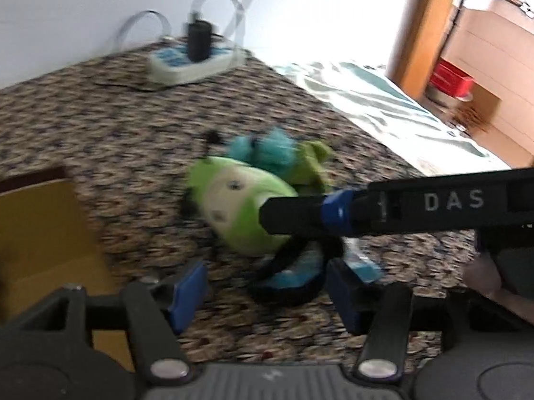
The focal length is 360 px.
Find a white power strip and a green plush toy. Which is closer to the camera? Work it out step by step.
White power strip: pixel (169, 68), depth ~ 56.7 cm
Green plush toy: pixel (228, 190), depth ~ 33.0 cm
Depths: 33.0 < 56.7
Closer to the camera: green plush toy
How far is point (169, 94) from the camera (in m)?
0.57
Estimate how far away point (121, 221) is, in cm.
36.2
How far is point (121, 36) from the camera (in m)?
0.66
